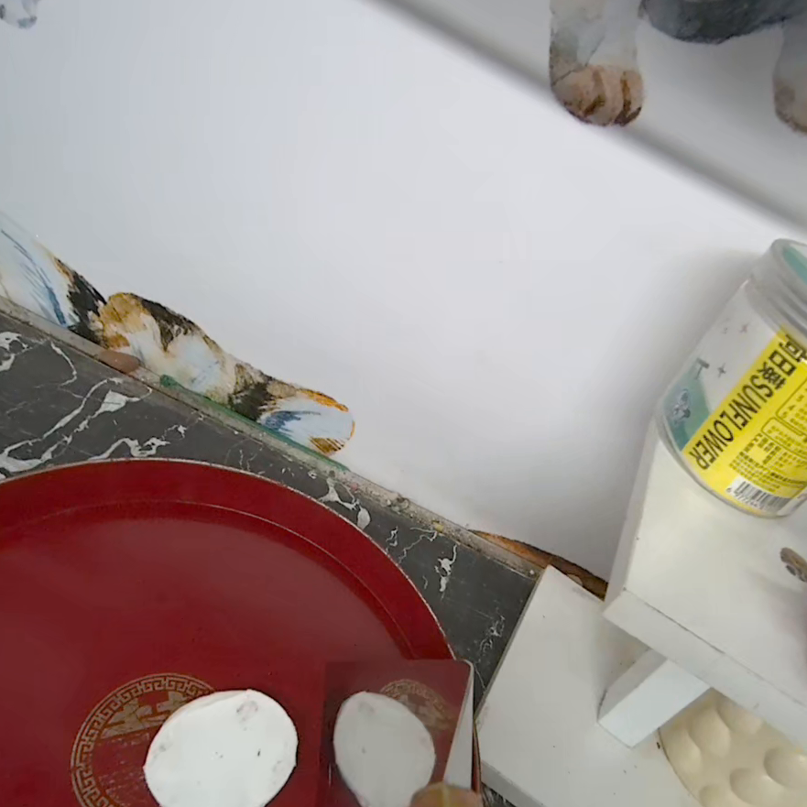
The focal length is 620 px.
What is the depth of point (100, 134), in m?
0.371
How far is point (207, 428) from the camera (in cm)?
41.8
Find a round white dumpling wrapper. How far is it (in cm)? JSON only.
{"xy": [220, 760], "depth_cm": 29.0}
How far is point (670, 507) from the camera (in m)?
0.270
